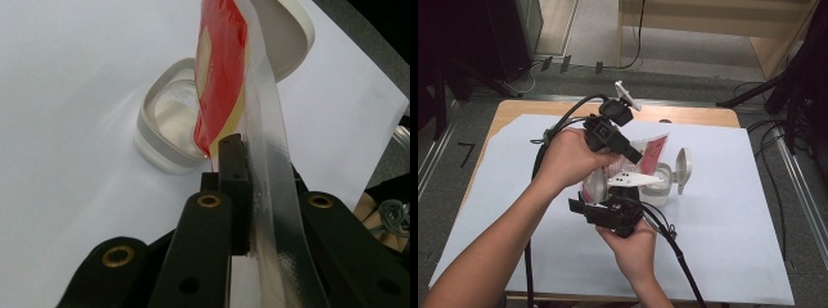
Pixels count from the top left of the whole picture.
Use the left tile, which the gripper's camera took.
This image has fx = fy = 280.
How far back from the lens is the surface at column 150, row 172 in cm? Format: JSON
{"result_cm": 29.9}
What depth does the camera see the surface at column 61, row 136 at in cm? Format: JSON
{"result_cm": 28.1}
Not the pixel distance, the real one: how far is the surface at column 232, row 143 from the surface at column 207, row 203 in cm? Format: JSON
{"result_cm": 3.9}
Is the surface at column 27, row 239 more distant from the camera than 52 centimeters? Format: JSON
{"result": false}
